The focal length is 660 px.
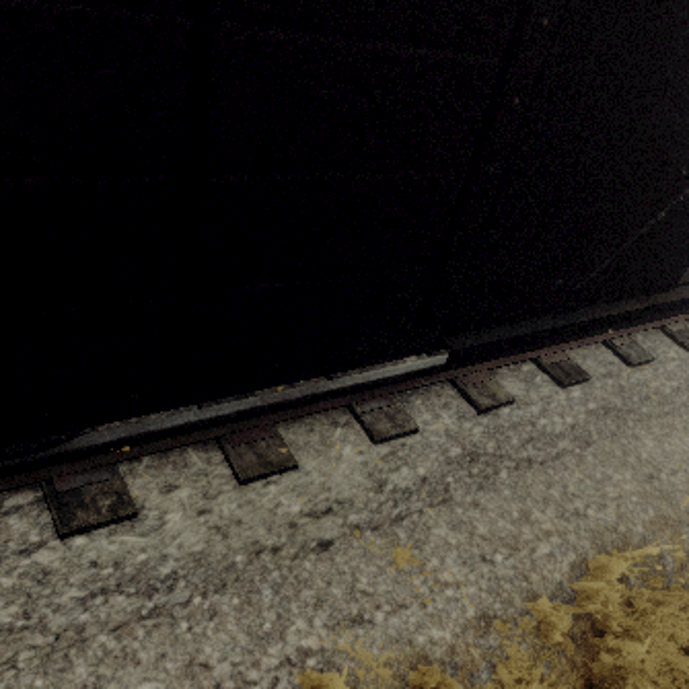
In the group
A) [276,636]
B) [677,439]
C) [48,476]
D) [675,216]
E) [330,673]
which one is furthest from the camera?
[677,439]

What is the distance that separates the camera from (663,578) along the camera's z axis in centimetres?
456

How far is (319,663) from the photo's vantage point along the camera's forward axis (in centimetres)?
359

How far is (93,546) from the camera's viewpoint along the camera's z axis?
3.76 meters

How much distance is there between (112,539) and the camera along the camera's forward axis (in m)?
3.82

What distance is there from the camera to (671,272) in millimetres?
4793

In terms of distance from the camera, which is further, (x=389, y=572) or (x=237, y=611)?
(x=389, y=572)

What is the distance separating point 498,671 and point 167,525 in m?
2.13

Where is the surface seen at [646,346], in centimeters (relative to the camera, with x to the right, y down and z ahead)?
(328, 4, 676)

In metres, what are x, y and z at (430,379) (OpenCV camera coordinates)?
(0.74, 0.31, 5.41)

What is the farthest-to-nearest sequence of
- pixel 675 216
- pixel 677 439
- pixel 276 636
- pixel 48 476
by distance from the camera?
pixel 677 439
pixel 675 216
pixel 48 476
pixel 276 636

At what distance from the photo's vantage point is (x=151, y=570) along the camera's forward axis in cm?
376

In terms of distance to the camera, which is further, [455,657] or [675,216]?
[675,216]

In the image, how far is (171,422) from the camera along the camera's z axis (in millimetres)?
4288

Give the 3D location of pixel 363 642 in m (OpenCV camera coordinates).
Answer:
(0.12, 1.73, 3.73)

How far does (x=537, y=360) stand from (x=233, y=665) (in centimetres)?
380

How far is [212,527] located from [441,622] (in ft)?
4.94

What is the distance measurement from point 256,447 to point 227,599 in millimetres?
1030

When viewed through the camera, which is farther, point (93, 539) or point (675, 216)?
point (675, 216)

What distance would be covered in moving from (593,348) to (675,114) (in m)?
3.28

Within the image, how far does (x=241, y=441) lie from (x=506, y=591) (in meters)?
2.04

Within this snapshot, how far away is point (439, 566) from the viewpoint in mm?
4231

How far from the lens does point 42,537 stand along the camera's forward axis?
12.3 ft
